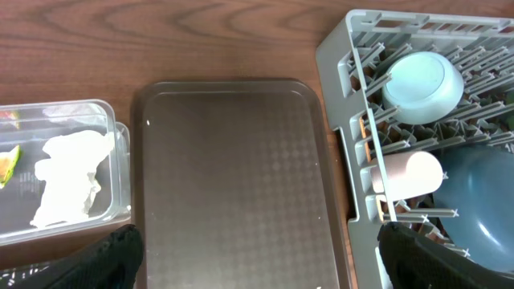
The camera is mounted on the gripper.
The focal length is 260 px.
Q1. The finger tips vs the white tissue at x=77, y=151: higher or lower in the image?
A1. lower

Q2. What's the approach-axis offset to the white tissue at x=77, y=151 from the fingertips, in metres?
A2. 0.219m

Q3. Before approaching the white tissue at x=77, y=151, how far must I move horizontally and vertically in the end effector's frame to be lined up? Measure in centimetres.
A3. left 23.0cm, down 7.9cm

